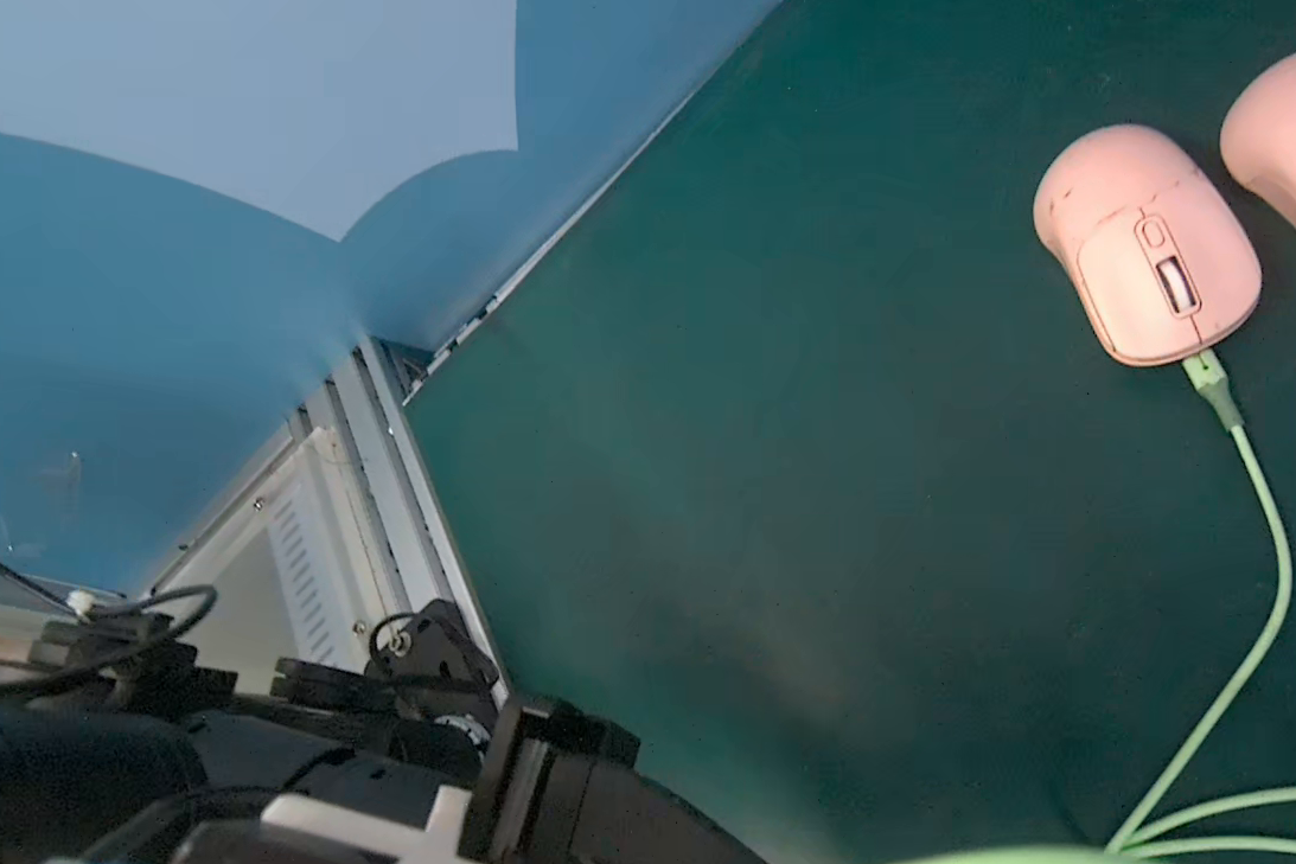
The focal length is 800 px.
Roughly how long would you say the mouse located at (x=1140, y=228) is? Round it. Say it as you would aloud. Four inches
